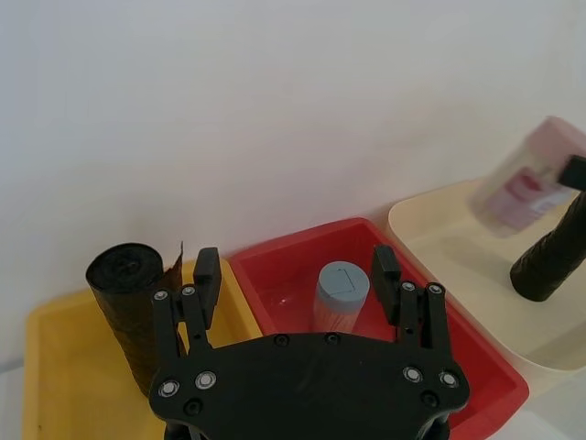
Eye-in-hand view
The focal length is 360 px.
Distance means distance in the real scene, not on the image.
how far apart point (296, 39) and point (146, 243)

My estimate is 22.0 centimeters.

For the log: distance between point (290, 129) and point (58, 73)?

About 18.3 centimeters.

Along the viewing direction, how far away is point (58, 73)?

Approximately 22.9 centimeters.

how much farther is point (523, 251) compared to point (296, 39)

24.6 centimeters more distance.

What is the distance between point (523, 251) and point (195, 306), measured point to point?

About 54.4 centimeters apart.

